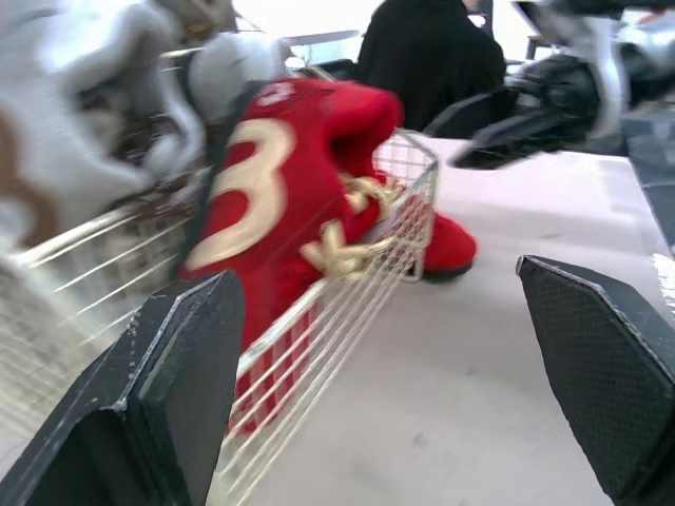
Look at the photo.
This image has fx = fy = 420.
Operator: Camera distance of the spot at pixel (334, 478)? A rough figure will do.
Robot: That's 8 inches.
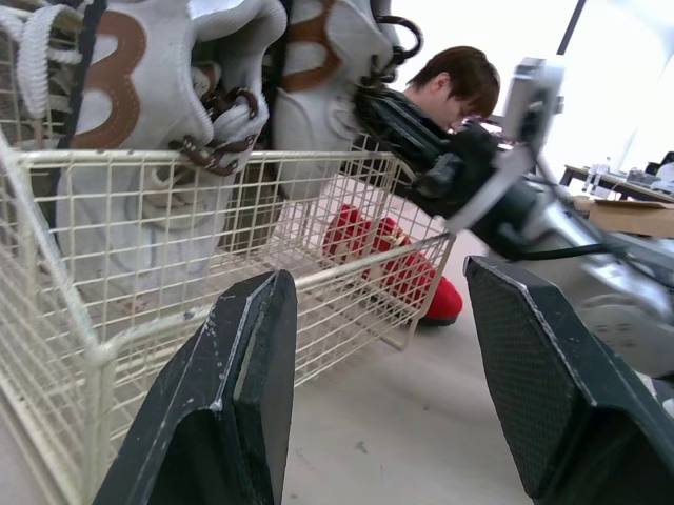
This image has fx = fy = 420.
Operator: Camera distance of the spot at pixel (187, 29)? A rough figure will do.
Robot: That's 6 inches.
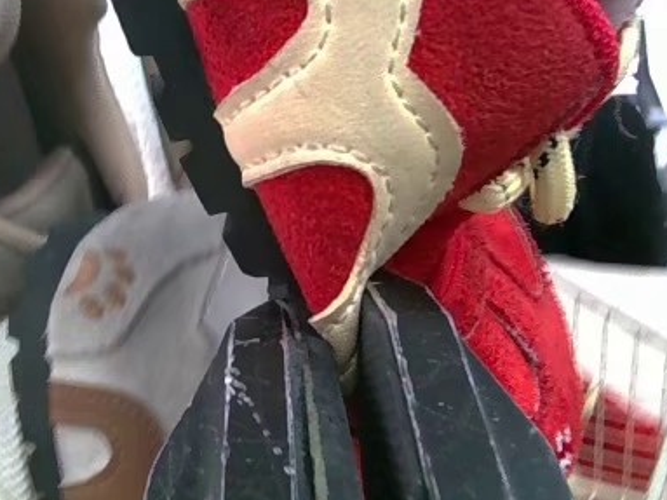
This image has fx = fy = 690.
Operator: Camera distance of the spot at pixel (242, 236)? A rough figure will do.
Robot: That's 3 inches.
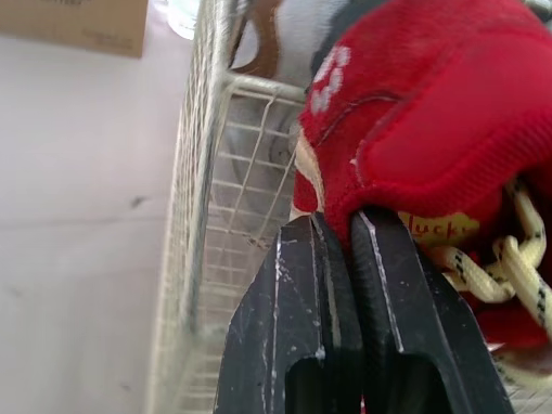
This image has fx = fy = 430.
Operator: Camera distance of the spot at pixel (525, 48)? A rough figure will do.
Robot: That's 3 inches.
